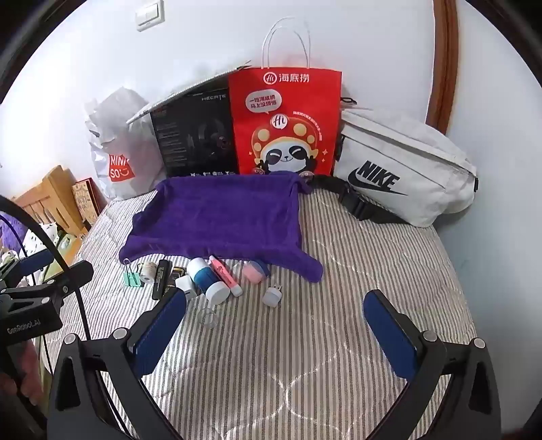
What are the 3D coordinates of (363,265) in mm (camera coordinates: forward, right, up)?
(332, 152, -62)

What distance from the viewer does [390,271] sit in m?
0.321

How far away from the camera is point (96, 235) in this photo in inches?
16.00

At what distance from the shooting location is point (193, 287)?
0.295m

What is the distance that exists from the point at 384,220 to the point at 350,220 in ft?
0.253

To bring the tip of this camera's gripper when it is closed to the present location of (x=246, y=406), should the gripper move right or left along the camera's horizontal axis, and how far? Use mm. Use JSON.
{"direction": "left", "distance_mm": 38}

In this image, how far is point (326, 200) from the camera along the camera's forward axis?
18.00 inches

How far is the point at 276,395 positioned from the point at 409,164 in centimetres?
44.6

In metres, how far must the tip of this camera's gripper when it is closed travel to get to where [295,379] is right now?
0.178

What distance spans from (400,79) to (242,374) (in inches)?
27.98

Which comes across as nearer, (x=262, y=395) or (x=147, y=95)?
(x=262, y=395)

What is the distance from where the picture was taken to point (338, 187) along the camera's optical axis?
0.461 metres

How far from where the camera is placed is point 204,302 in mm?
298

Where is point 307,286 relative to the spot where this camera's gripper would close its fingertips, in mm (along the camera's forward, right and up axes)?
(183, 48, -51)

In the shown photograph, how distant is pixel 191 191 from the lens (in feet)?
1.571

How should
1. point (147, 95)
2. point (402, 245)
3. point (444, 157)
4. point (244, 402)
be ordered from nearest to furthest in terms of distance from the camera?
point (244, 402), point (444, 157), point (402, 245), point (147, 95)

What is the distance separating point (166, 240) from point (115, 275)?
153mm

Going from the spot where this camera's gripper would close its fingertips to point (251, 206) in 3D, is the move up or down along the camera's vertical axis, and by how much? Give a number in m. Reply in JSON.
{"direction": "up", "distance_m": 0.087}

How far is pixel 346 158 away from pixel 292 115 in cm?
15.5

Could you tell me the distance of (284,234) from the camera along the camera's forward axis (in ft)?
1.250

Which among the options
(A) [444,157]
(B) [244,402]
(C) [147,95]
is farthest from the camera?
(C) [147,95]

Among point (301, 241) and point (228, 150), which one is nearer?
point (301, 241)

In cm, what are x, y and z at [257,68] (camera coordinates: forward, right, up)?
(31.9, -3.6, 31.8)

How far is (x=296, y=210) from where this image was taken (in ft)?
1.256

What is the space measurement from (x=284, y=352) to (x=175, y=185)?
44.8 cm

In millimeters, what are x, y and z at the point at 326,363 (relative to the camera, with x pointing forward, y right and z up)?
(227, 67, -176)

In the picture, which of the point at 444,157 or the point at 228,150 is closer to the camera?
the point at 444,157
